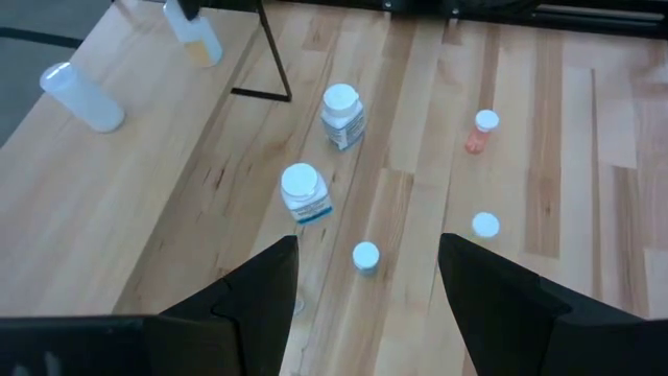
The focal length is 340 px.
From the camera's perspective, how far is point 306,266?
408mm

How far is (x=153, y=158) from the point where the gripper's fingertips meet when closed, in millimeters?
273

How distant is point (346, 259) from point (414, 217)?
100mm

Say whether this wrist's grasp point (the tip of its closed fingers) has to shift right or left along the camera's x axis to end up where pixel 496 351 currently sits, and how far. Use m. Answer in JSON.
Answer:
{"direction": "right", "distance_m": 0.025}

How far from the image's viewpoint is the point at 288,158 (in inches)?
18.60

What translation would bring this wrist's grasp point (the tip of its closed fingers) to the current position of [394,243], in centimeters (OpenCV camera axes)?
(5.9, 4.4, 30.0)

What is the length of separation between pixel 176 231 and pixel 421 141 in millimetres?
348

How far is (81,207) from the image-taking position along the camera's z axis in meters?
0.295

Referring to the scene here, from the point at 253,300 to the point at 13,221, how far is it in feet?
1.152

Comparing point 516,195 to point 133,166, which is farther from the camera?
point 516,195

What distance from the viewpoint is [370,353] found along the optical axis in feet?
1.190

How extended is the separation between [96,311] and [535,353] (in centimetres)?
30.1

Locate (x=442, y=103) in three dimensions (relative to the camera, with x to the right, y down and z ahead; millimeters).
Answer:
(152, -127, 487)

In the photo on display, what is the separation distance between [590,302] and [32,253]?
0.373 metres

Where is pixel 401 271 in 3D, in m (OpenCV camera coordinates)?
(0.075, 0.092, 0.395)

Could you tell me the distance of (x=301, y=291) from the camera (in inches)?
15.57

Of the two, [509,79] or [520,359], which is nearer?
[520,359]

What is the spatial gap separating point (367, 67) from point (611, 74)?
0.351m

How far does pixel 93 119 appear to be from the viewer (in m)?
0.311

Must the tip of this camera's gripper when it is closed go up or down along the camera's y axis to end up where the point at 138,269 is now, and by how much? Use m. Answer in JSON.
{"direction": "down", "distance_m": 0.044}

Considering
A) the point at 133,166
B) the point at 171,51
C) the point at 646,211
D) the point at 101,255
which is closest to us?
the point at 101,255

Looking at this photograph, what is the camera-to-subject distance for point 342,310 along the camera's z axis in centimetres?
38.3

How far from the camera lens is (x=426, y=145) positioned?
46.2cm

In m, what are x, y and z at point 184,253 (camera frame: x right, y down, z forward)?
(-0.194, 0.078, 0.429)

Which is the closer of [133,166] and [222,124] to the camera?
[133,166]

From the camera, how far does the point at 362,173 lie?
45.2cm

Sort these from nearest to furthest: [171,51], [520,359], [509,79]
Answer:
1. [520,359]
2. [171,51]
3. [509,79]
